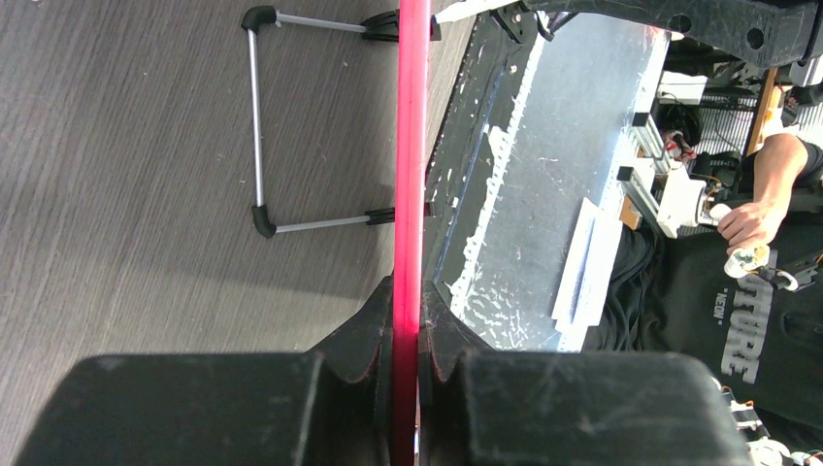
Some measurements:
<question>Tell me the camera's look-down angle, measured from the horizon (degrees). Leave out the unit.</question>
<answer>43</answer>
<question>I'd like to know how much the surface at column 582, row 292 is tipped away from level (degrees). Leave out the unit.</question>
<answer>3</answer>
